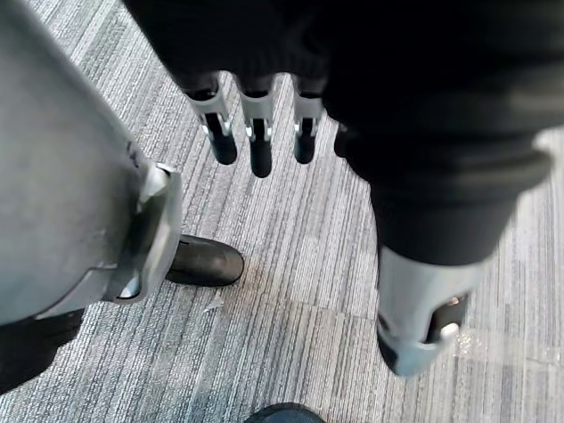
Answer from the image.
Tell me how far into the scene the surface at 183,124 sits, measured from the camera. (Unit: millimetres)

Approximately 442 millimetres

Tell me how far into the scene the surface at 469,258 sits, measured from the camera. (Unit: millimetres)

Approximately 54 millimetres

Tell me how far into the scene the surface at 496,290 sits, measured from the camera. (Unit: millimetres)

Approximately 514 millimetres

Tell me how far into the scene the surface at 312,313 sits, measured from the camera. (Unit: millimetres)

Approximately 413 millimetres

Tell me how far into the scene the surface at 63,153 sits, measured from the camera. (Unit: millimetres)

Approximately 88 millimetres

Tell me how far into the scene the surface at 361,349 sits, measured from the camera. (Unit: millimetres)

Approximately 416 millimetres

